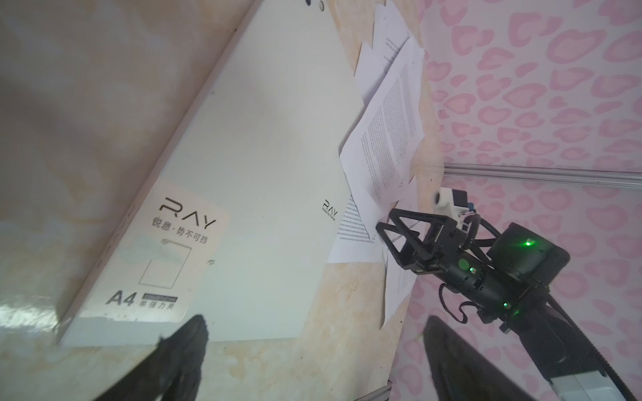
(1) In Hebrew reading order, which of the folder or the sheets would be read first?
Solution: The sheets
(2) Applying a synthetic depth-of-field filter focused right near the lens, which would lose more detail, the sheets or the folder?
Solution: The sheets
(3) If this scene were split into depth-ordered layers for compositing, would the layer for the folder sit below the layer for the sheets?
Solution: No
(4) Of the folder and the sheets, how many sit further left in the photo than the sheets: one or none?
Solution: One
